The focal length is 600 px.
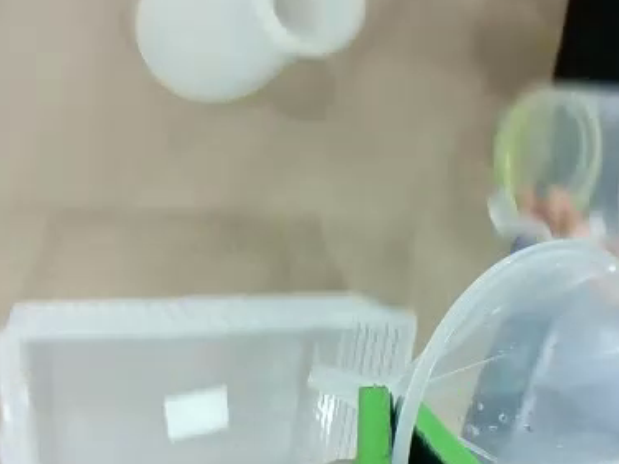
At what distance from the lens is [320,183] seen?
0.451 metres

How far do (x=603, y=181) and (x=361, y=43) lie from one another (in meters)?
0.219

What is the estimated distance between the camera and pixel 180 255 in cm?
41.7

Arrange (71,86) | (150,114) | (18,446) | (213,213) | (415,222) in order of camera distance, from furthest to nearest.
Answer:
(415,222)
(213,213)
(150,114)
(71,86)
(18,446)

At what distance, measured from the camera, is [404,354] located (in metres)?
0.441

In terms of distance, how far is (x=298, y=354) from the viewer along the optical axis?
0.478 m

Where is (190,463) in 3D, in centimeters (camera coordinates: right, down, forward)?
(-10.0, 18.5, 45.7)

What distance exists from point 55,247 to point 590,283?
327mm

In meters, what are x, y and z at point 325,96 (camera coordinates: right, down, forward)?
(0.010, -0.100, 0.435)

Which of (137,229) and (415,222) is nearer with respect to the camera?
(137,229)

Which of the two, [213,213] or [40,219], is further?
[213,213]

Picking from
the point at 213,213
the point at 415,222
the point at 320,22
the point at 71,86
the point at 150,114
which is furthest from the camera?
the point at 415,222

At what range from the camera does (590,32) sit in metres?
0.510

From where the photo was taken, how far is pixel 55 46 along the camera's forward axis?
1.140 ft

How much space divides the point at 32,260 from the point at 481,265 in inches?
15.19

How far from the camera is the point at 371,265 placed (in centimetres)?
48.9

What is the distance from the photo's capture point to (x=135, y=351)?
418 mm

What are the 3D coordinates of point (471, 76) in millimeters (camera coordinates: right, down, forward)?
(135, -134, 487)

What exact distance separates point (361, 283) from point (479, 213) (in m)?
0.132

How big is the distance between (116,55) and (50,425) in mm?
263

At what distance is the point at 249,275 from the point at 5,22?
24.9 centimetres

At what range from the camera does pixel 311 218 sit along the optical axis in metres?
0.456

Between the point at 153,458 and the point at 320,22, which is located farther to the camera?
the point at 153,458
